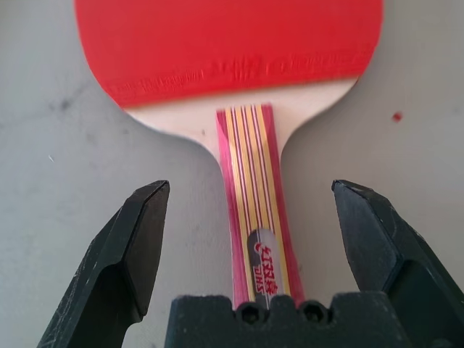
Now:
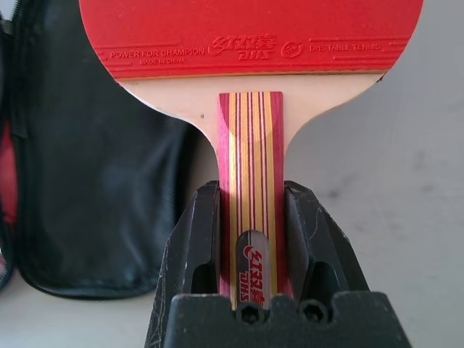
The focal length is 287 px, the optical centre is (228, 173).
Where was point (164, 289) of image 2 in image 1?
on the gripper
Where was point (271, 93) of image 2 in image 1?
moved
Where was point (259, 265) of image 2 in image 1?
moved
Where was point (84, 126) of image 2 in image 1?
out of view
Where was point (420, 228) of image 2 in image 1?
[146, 143]
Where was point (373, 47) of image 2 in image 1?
moved
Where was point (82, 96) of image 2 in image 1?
out of view
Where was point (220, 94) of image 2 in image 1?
moved
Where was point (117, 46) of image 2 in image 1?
moved
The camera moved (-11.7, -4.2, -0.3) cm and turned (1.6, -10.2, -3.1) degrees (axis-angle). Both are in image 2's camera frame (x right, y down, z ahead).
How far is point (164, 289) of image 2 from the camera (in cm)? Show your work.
In image 1: it moves with the camera, so can't triangulate
Depth ≈ 7.0 cm
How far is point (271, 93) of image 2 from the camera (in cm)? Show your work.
In image 1: it moved, so can't triangulate
Depth ≈ 10.6 cm
